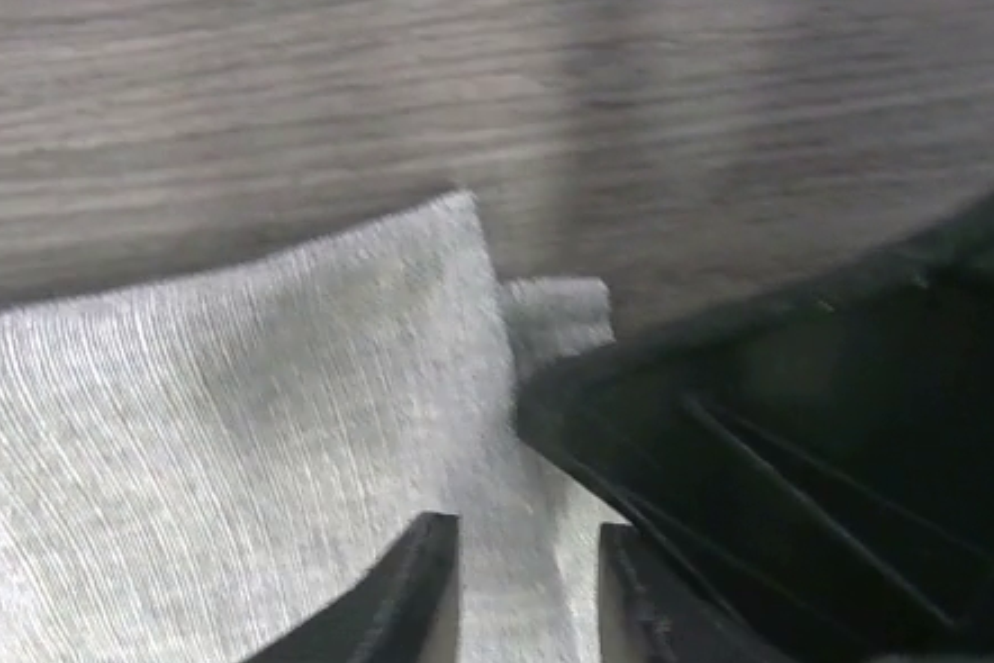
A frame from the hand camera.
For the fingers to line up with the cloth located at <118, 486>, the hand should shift 72 mm left.
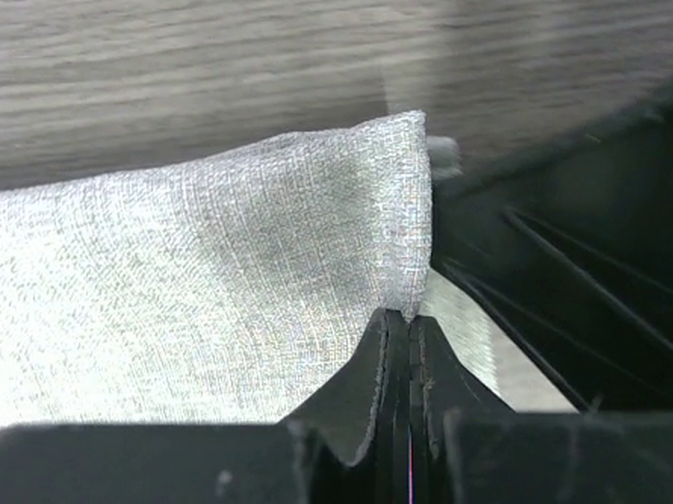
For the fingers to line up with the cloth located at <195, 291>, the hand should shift 56 mm left.
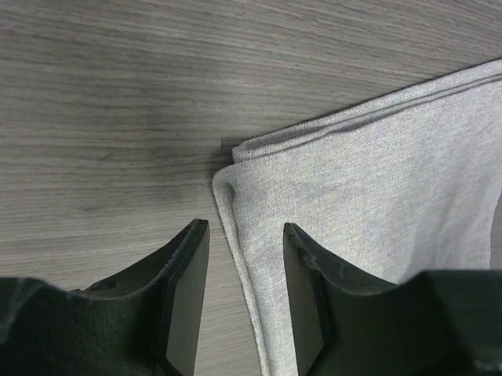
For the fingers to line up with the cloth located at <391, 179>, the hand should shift 104 mm right.
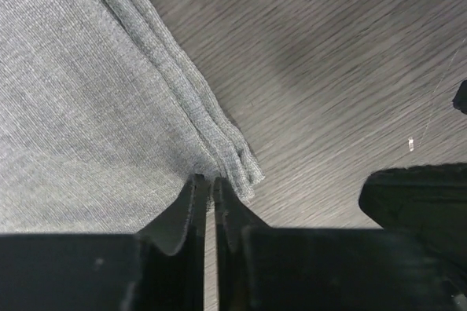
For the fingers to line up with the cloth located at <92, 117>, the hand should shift 51 mm left.
